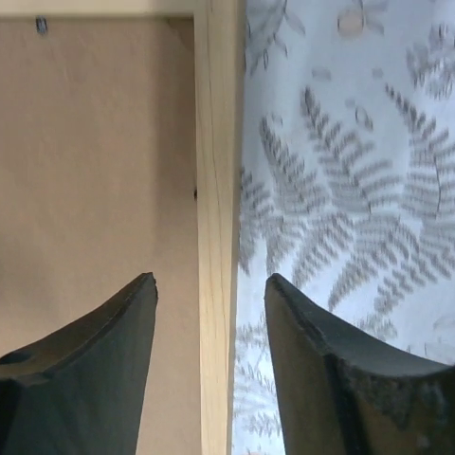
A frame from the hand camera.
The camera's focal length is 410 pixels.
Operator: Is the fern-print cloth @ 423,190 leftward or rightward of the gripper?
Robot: Right.
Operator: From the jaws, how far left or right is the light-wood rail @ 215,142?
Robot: About 0.1 inches right.
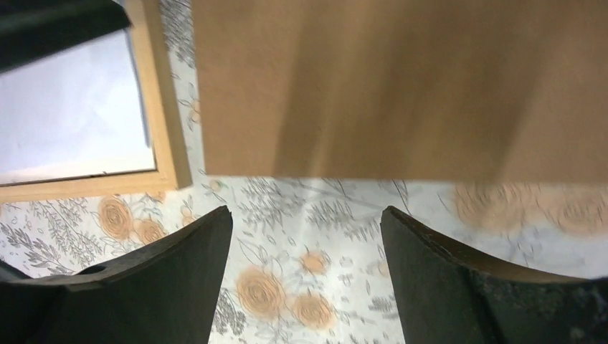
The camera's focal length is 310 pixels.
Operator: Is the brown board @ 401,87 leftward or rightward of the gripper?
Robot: Right.
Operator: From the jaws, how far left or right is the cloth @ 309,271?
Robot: About 0.1 inches right.
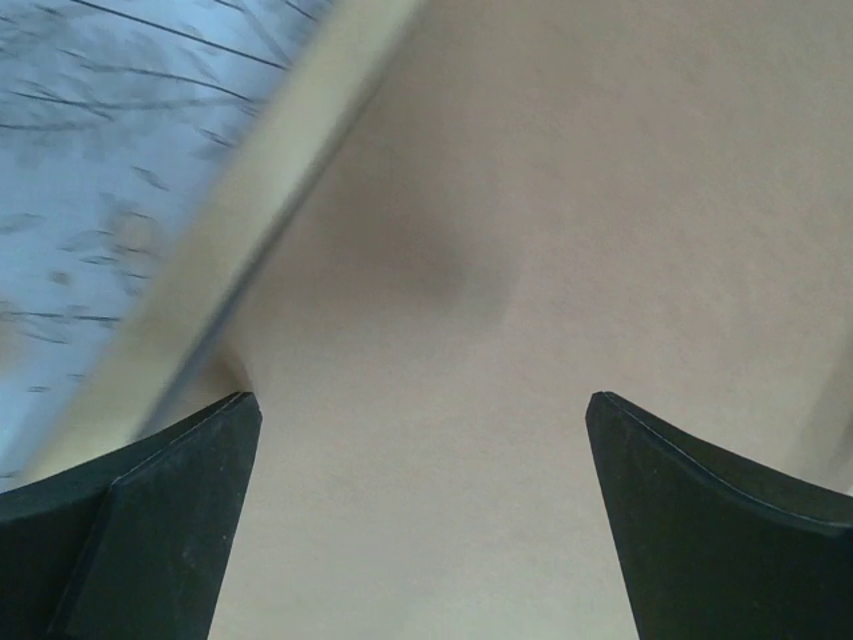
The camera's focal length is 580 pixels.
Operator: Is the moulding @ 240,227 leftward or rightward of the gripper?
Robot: Left.
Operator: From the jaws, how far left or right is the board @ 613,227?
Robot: About 2.6 inches right.
